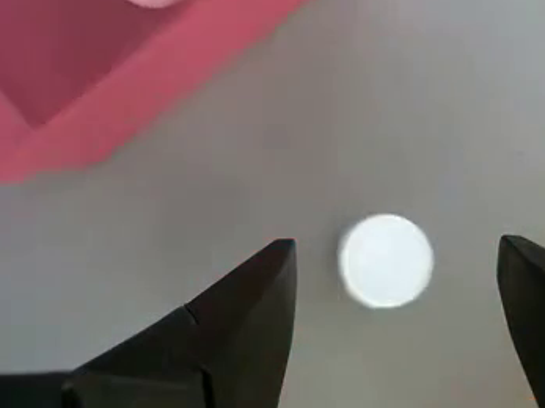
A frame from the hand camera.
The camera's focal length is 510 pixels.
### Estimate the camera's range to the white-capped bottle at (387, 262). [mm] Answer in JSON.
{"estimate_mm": 199}

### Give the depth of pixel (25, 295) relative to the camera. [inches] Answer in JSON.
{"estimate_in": 8.4}

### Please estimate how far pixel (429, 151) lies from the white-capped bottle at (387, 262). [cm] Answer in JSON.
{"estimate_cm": 4.8}

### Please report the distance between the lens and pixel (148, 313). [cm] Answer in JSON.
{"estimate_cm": 20.9}

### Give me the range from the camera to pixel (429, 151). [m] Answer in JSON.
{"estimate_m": 0.199}

